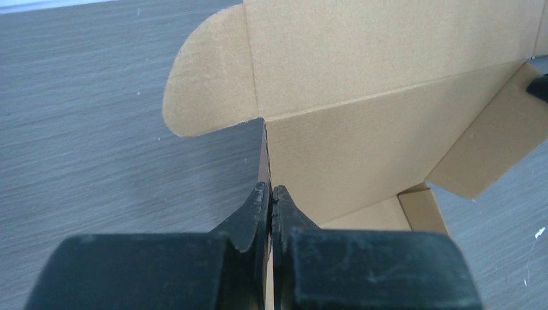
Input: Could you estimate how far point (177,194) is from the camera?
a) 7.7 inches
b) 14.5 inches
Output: b)
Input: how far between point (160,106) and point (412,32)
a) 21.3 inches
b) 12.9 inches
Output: b)
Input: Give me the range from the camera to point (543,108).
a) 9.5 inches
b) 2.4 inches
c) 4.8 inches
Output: a)
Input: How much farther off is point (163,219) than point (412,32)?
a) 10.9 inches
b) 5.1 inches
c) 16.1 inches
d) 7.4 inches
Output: d)
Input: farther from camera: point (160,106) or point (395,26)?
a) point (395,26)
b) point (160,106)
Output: b)
